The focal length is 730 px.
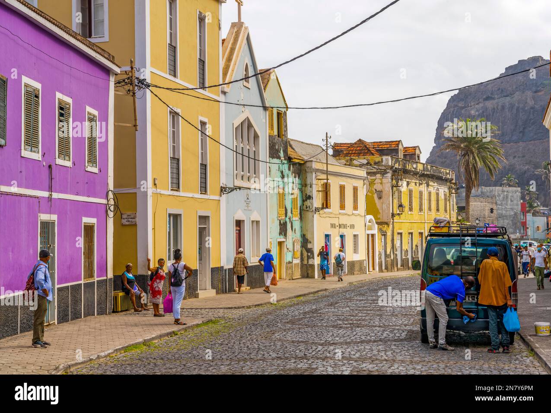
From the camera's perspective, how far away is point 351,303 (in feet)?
75.3

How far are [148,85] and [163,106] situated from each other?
56.7 inches

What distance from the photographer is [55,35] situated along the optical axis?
1624cm

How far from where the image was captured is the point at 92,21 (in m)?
22.3

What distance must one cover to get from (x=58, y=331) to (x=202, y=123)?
12.3 metres

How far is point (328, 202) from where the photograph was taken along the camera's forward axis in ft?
134

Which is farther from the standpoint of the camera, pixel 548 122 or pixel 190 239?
pixel 548 122

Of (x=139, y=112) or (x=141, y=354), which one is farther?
(x=139, y=112)

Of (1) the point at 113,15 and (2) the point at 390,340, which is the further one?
(1) the point at 113,15

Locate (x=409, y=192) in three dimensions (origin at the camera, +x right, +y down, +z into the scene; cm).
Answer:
(1003, -102, 5486)

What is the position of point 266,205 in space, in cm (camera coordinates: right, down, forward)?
(-39, -5, 3297)

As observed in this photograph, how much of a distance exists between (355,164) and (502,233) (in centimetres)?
3879

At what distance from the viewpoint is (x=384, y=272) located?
1953 inches

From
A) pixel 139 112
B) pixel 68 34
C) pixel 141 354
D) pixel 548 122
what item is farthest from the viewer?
pixel 548 122

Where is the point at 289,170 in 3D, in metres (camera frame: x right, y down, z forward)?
(0.74, -1.85, 38.16)

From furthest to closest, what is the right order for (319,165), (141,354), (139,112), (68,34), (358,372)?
(319,165) > (139,112) > (68,34) > (141,354) > (358,372)

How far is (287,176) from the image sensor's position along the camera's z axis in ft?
124

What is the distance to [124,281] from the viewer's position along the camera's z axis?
64.0ft

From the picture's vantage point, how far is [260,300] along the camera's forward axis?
23.8 m

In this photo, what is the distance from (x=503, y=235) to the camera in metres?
13.4

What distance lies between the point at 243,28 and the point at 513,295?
2062 centimetres

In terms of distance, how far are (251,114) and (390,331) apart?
672 inches

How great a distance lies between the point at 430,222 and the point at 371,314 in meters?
42.0
